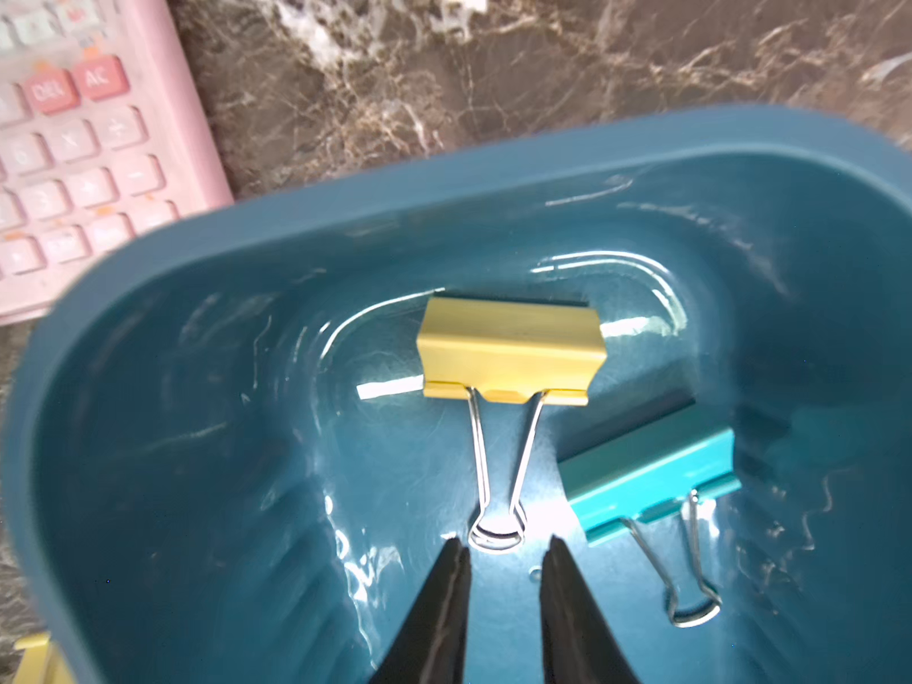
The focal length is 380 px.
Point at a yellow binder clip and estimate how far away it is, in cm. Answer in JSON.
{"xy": [508, 352], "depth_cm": 10.4}
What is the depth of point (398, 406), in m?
0.123
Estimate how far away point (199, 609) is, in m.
0.091
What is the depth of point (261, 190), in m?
0.112
